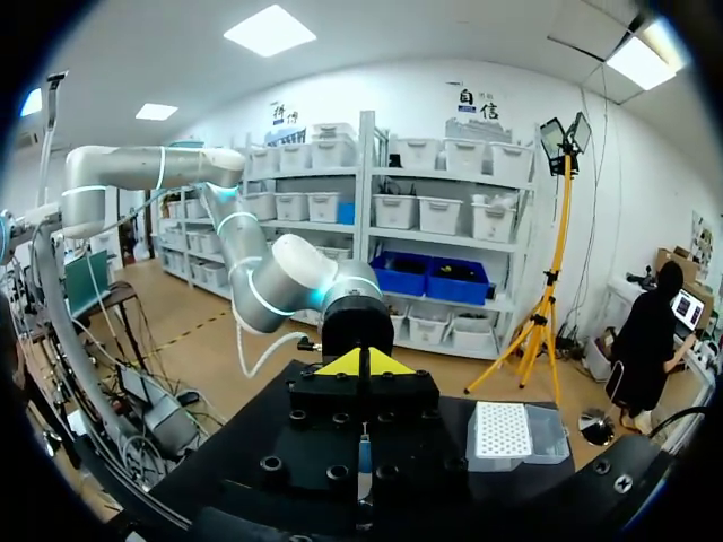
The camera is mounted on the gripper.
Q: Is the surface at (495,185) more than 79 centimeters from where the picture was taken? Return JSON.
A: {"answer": true}
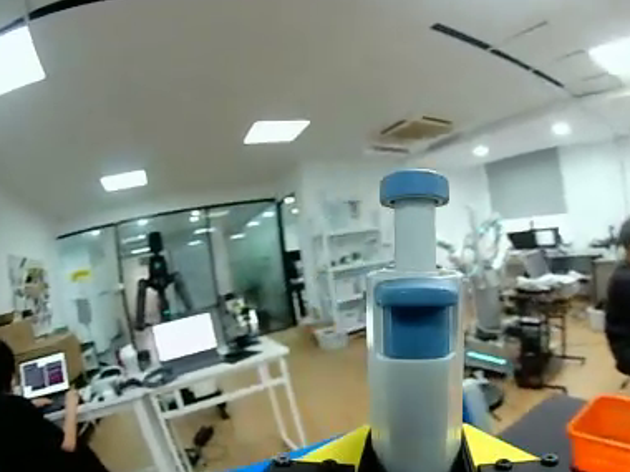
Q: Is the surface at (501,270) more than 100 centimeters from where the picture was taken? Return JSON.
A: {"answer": true}
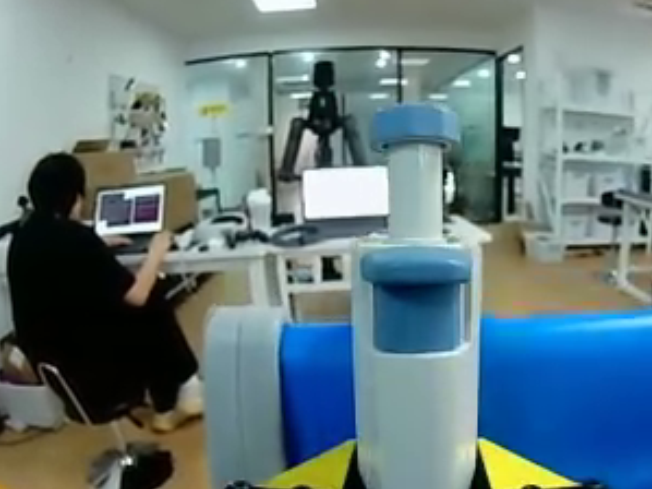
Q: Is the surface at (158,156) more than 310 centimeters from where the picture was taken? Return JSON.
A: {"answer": true}
